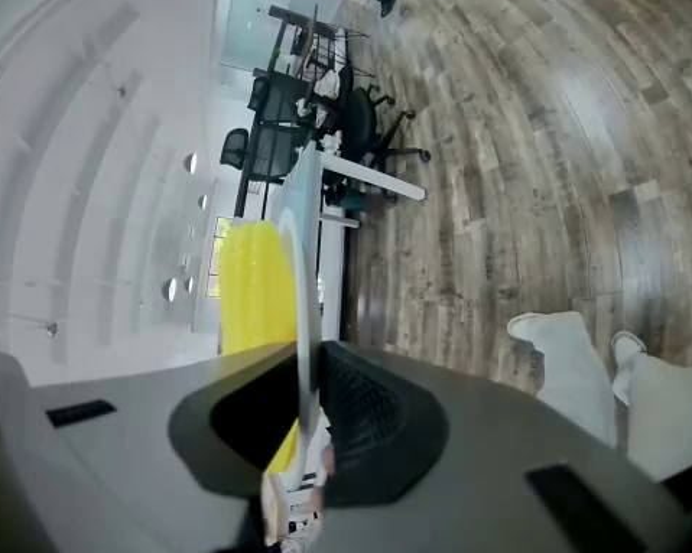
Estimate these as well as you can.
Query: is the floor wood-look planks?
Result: Yes, the floor has a wood plank look.
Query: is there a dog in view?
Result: No, there's no dog in view.
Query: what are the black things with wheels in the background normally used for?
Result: They're office chairs, used for sitting at a desk.
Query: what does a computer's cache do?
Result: It keeps frequently used data close at hand so it can be accessed faster.
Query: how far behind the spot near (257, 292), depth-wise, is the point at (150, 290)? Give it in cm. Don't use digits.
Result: four hundred twenty centimetres
